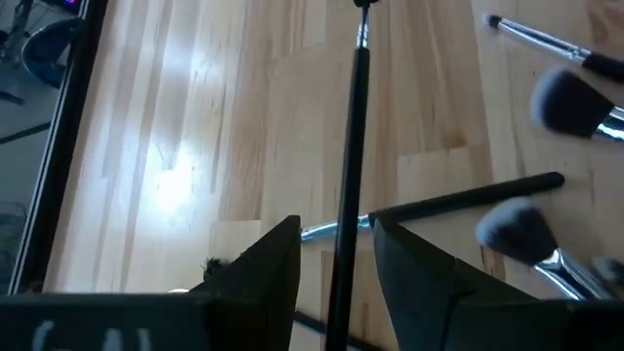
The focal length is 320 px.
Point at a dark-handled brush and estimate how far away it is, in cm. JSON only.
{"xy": [572, 110], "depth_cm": 12.4}
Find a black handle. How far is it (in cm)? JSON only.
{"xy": [605, 66], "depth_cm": 12.5}
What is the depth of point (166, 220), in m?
0.244
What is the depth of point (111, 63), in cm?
35.5
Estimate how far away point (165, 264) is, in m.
0.233
